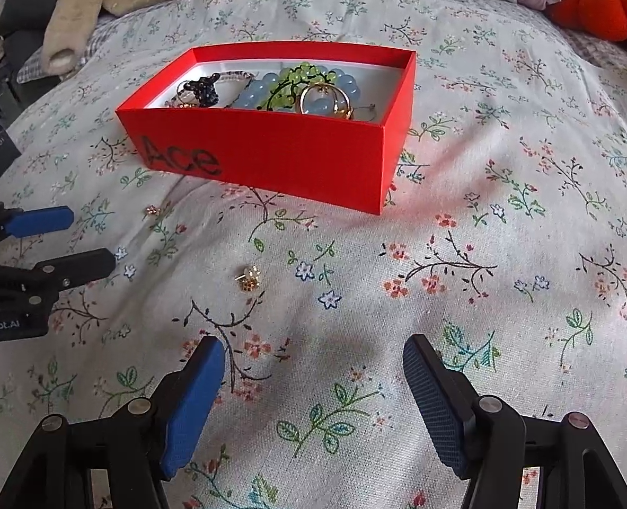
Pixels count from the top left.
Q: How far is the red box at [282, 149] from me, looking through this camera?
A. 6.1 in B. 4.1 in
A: A
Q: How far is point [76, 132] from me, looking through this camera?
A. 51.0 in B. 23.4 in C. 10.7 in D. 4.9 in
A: C
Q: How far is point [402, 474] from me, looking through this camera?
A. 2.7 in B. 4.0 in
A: B
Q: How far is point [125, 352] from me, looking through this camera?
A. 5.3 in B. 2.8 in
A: A
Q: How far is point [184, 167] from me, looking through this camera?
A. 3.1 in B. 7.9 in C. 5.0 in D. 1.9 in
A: B
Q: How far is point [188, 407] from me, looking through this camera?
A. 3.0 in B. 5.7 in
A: A
